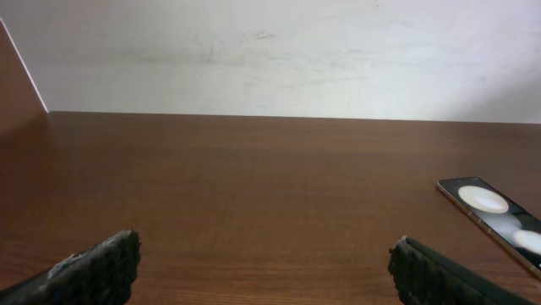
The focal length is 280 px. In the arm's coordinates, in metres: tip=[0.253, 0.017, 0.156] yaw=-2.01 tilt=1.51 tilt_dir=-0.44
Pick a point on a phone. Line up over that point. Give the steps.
Phone: at (499, 215)
Spot straight below the gripper: below the image
Offset right in the image ~ 0.283 m
Offset up in the image ~ 0.189 m
Image right, in the arm's axes = (cos(yaw), sin(yaw)) = (cos(-2.01), sin(-2.01)) = (-0.425, -0.905)
Image up, in the arm's axes = (-sin(yaw), cos(yaw)) = (0.905, -0.425)
Move = offset right * image right + offset up * image up = 0.283 * (-0.425, -0.905) + 0.189 * (0.905, -0.425) = (0.051, -0.336) m
Target = tip + move = (0.253, 0.017) + (0.051, -0.336) = (0.304, -0.319) m
Distance to move = sqrt(0.051**2 + (-0.336)**2) = 0.340 m
Lined up already (within 0.02 m)? 0.340 >= 0.02, so no
